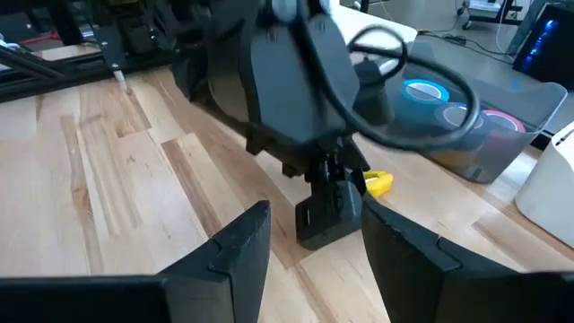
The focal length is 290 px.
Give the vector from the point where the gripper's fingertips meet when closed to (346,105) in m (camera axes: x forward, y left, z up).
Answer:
(0.040, -0.016, 0.047)

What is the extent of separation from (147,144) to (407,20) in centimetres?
365.8

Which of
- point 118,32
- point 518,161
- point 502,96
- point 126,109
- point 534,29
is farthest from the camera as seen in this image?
point 534,29

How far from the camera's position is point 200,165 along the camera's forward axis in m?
0.346

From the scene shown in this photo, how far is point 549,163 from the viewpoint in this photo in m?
0.260

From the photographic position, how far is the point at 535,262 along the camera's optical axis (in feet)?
0.861

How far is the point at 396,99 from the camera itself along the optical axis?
1.234 feet

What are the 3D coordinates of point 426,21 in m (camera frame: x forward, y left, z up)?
(3.256, -1.491, 1.575)

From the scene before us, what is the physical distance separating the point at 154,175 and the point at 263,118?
25.1 centimetres

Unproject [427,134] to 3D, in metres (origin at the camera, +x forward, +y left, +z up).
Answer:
(0.350, -0.161, 0.033)

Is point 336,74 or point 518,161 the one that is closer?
point 336,74

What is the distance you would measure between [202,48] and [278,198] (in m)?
0.176

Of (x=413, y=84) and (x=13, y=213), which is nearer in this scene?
(x=13, y=213)

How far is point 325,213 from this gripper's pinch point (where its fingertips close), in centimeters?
10.3

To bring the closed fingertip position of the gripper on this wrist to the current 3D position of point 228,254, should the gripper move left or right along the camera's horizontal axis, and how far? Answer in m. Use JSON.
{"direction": "left", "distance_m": 0.025}

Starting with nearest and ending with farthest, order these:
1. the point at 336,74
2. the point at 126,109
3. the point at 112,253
the point at 336,74, the point at 112,253, the point at 126,109

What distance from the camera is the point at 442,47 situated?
9.248 ft

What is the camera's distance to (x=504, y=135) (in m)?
0.282

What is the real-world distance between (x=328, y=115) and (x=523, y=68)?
3.031 m

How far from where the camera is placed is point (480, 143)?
0.305 meters

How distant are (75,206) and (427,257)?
1.140 ft

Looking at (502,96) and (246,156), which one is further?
(502,96)

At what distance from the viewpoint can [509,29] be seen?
2.889m

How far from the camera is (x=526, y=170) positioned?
1.144 ft

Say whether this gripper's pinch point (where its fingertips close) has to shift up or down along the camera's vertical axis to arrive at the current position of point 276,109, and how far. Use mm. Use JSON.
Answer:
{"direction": "up", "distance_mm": 42}

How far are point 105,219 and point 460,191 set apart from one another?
377mm

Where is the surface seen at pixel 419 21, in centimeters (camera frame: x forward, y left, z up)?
(326.0, -141.1, 157.7)
